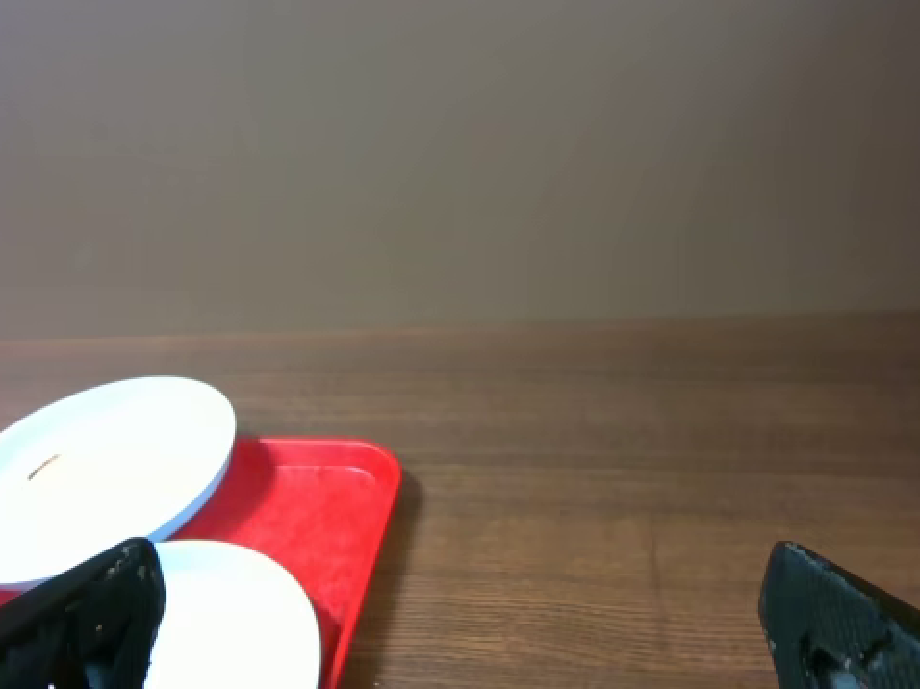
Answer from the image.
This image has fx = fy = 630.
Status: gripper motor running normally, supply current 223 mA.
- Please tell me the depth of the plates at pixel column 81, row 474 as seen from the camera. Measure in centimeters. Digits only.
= 42.6
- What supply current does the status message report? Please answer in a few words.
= 223 mA
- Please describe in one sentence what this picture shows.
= The picture shows two white, rounded dishes on a red tray at the left of a brown wooden surface, with a plain greyish wall behind and dark gripper fingers at the lower edges.
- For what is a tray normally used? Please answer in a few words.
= Carrying or holding items
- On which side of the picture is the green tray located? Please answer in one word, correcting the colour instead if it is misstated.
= Red
